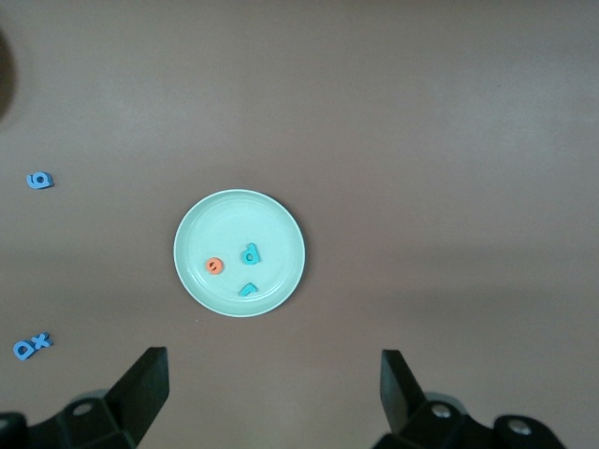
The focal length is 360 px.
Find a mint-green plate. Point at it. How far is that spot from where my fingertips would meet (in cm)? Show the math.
Where the fingertips would meet: pixel (277, 357), depth ~ 16.4 cm
Mint-green plate: pixel (229, 220), depth ~ 55.8 cm
Forward = object depth - fingertip depth = 55.8 - 16.4 = 39.4 cm
Right of the fingertips ~ -10.0 cm
Down from the fingertips ~ -6.8 cm
Total distance = sqrt(forward**2 + right**2 + down**2) = sqrt(39.4**2 + (-10.0)**2 + (-6.8)**2) = 41.2 cm
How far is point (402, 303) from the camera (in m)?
0.58
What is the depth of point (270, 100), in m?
0.53
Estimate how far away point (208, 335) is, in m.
0.60
